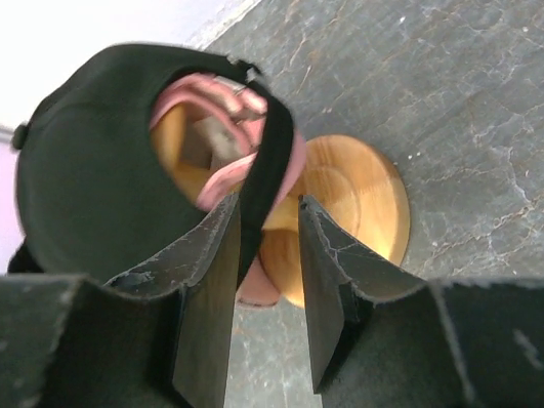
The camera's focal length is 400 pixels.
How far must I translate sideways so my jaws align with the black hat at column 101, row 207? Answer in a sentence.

With respect to the gripper tips, the lateral displacement of the black hat at column 101, row 207 is 74 mm left.

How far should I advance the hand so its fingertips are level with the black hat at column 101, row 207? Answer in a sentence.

The forward offset of the black hat at column 101, row 207 from the gripper's fingertips along the approach axis is 15 mm.

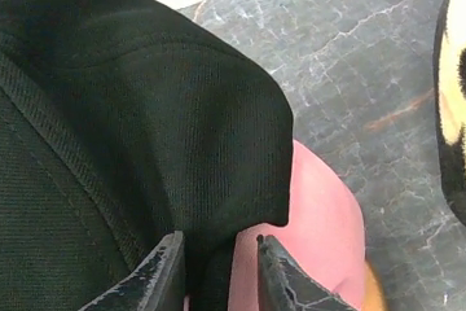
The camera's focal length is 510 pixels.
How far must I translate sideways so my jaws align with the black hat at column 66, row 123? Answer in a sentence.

With respect to the gripper tips, the lateral displacement of the black hat at column 66, row 123 is 45 mm left.

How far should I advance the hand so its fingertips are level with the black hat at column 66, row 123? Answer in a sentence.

The forward offset of the black hat at column 66, row 123 from the gripper's fingertips along the approach axis is 28 mm.

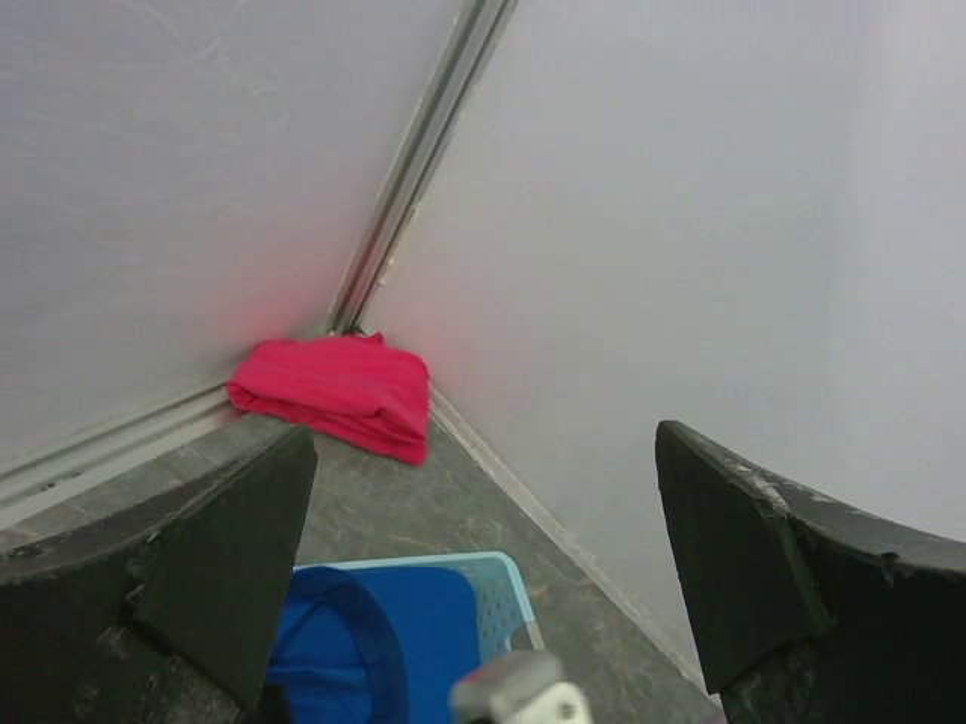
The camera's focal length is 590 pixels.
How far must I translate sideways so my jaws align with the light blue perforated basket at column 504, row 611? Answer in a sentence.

With respect to the gripper tips, the lateral displacement of the light blue perforated basket at column 504, row 611 is 14 mm right.

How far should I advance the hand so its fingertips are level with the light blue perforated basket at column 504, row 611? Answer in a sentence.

The forward offset of the light blue perforated basket at column 504, row 611 from the gripper's fingertips along the approach axis is 77 mm.

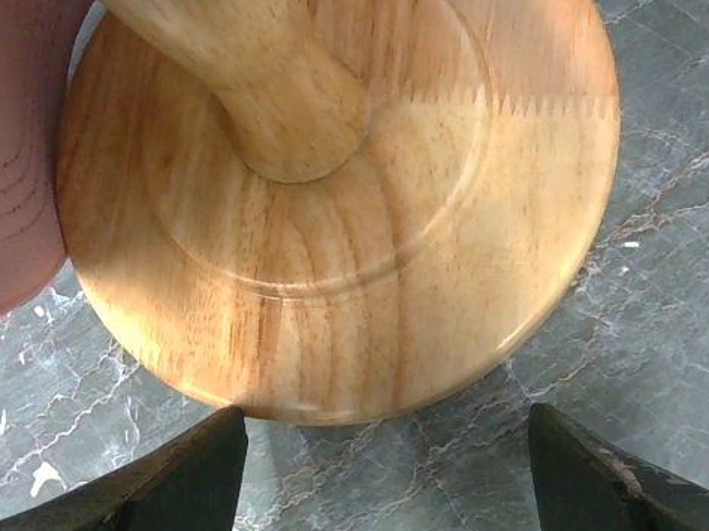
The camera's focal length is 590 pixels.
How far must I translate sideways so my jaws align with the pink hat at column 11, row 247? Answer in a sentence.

With respect to the gripper tips, the lateral displacement of the pink hat at column 11, row 247 is 84 mm left.

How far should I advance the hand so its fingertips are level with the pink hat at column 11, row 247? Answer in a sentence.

The forward offset of the pink hat at column 11, row 247 from the gripper's fingertips along the approach axis is 20 mm.

